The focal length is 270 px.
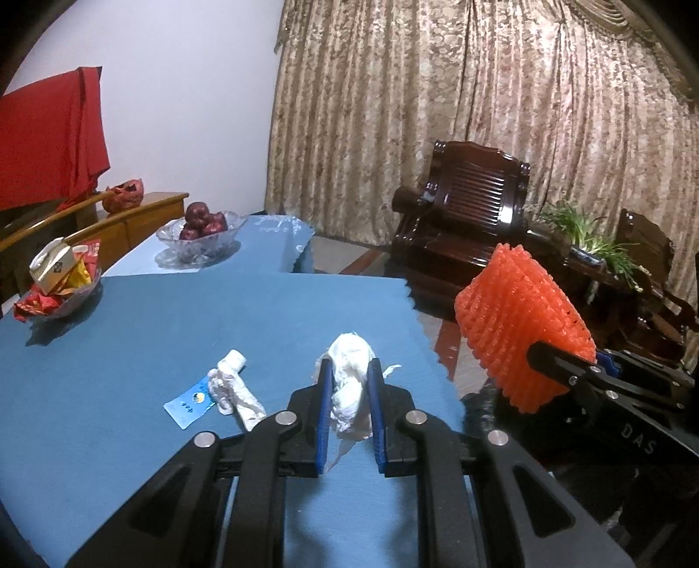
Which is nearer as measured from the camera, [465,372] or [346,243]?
[465,372]

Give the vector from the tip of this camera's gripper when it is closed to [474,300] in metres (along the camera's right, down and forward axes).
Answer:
(0.087, -0.032, 0.042)

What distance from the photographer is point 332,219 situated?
232.8 centimetres

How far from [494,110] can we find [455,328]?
1.578m

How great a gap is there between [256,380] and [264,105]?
256.1 centimetres

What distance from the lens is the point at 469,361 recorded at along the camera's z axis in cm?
111.7

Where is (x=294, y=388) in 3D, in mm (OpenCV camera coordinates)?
(-73, 121, 338)

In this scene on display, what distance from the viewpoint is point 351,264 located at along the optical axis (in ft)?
6.227

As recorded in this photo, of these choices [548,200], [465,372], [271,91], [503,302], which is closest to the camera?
[503,302]

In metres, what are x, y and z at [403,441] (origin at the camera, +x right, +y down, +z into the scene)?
(0.016, 0.043, 0.070)

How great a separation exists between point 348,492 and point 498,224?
1.784 m

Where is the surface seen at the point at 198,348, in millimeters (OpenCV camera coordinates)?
(-241, 82, 374)

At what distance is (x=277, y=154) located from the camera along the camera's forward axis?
224.8cm

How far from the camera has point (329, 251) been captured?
2.092 metres

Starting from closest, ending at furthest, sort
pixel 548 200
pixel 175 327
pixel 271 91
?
pixel 175 327 < pixel 548 200 < pixel 271 91

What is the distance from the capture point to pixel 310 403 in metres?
0.090

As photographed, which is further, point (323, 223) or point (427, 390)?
point (323, 223)

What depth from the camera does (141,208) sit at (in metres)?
0.997

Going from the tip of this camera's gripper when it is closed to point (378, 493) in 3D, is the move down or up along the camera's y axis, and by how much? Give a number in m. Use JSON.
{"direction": "down", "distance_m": 0.168}

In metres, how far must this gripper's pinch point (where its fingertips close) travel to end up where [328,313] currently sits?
0.358

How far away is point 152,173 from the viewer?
1275mm

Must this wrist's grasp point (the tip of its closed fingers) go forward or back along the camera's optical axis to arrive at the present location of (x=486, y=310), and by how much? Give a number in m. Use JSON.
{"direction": "forward", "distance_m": 0.032}

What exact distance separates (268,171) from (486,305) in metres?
2.665

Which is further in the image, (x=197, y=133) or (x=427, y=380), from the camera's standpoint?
(x=197, y=133)

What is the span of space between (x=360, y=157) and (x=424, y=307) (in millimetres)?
1373

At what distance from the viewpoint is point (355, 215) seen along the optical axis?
2.244 metres

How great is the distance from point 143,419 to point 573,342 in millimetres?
438
